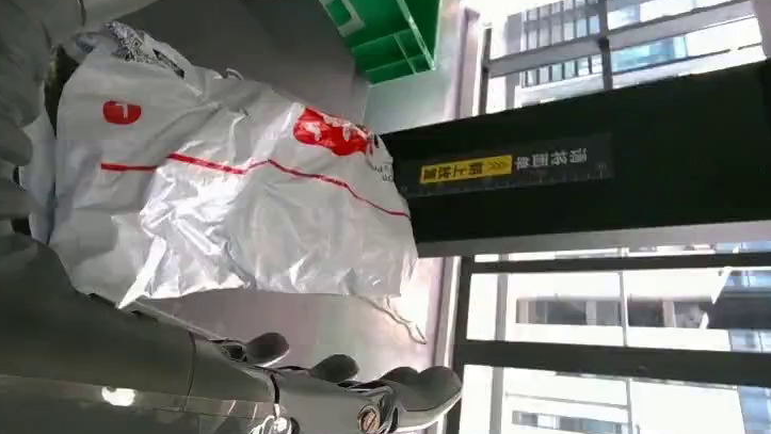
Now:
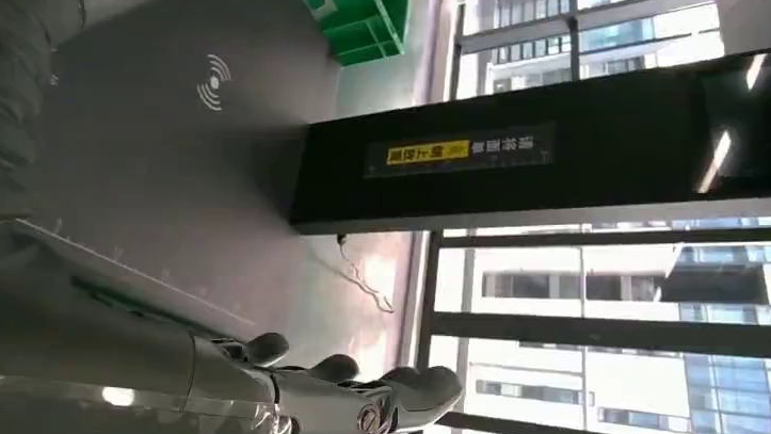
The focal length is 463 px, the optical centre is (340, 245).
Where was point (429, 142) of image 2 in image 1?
[466, 158]
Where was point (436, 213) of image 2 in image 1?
[477, 236]
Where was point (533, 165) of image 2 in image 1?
[588, 181]
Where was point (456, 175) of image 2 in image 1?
[499, 193]
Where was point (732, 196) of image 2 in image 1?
out of view
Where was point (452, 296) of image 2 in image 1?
[485, 324]
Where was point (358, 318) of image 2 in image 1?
[389, 349]
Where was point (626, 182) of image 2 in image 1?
[700, 198]
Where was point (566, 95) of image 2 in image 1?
[621, 101]
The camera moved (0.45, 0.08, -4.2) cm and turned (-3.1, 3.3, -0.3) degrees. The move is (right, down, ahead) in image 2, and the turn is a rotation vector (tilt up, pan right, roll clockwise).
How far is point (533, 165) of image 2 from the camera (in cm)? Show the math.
In image 1: (588, 181)
Lens distortion: small
With the camera's turn undone = (588, 181) rotated by (3.1, -3.3, 0.3) degrees = (557, 159)
Shift in x = 557 − 533 = 24 px
Pixels from centre = 557 − 340 = 217 px
Depth = (focal length × move right − pixels from centre × move ahead) ÷ shift = (463 × 0.45 − 217 × (-4.2)) ÷ 24 = (208.35 − (-911.4)) ÷ 24 = 1119.75 ÷ 24 = 46.7 cm
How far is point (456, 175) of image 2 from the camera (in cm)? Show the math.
In image 1: (499, 193)
Lens distortion: small
With the camera's turn undone = (499, 193) rotated by (3.1, -3.3, 0.3) degrees = (471, 169)
Shift in x = 471 − 456 = 15 px
Pixels from centre = 471 − 340 = 131 px
Depth = (focal length × move right − pixels from centre × move ahead) ÷ shift = (463 × 0.45 − 131 × (-4.2)) ÷ 15 = (208.35 − (-550.2)) ÷ 15 = 758.55 ÷ 15 = 50.6 cm
